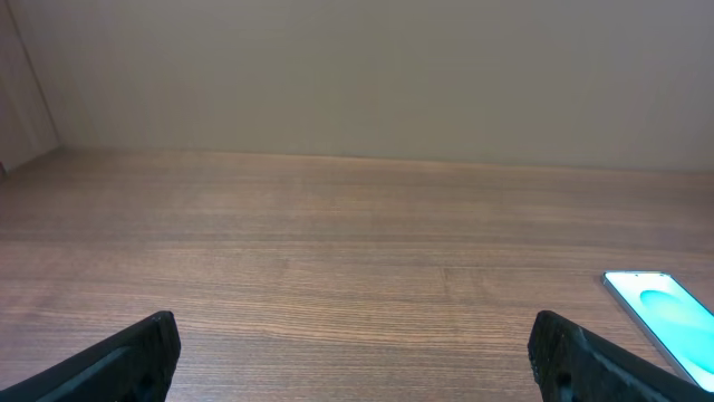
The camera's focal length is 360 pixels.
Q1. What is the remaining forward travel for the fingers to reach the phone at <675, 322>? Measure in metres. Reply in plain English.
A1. Along where the gripper points, the separation between its tips and the phone at <675, 322> is 0.172 m.

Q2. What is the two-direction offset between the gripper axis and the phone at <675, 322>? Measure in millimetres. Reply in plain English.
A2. Aligning the claw with the phone at <675, 322> in the gripper's frame takes 286 mm right and 166 mm down.

